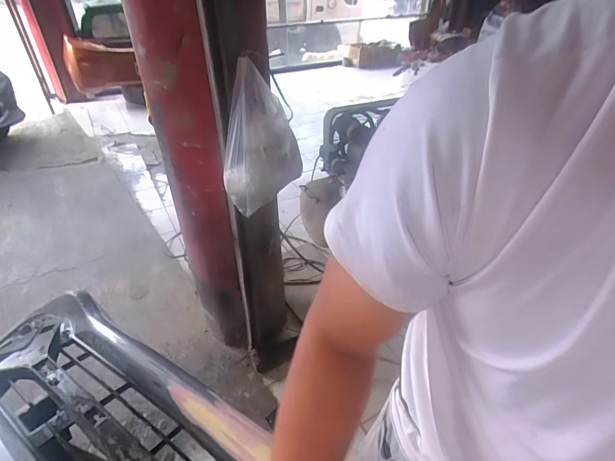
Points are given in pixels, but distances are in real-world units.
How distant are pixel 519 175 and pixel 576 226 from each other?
3.5 centimetres

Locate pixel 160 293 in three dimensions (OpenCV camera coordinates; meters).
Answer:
(-0.793, 0.339, 2.010)

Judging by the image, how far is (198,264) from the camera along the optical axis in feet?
4.716

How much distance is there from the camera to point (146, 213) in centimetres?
271.4

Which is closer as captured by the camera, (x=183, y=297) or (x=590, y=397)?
(x=590, y=397)

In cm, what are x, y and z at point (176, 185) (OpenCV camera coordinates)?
(-43.2, -14.9, 122.2)

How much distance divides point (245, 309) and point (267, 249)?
0.272 meters

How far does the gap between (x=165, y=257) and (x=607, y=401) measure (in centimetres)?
233.4

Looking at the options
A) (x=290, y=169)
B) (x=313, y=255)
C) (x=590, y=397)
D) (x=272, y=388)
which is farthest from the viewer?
(x=313, y=255)

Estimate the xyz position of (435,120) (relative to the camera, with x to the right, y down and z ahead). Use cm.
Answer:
(6.5, -5.6, 18.8)

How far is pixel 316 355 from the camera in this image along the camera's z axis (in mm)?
360

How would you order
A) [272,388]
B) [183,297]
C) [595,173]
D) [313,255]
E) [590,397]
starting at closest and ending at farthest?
[595,173], [590,397], [272,388], [183,297], [313,255]

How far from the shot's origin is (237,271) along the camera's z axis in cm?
147.4

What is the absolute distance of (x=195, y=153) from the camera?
1135 millimetres

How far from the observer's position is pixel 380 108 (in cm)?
212.2

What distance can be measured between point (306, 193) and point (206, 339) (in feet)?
2.943

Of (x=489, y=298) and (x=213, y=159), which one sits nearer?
(x=489, y=298)

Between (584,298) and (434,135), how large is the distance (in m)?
0.107

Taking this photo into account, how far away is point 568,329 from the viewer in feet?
0.621

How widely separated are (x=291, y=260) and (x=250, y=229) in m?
0.915

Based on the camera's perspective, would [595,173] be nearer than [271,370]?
Yes

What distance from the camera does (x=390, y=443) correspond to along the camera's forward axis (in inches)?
21.27

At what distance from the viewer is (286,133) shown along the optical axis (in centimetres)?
103.8
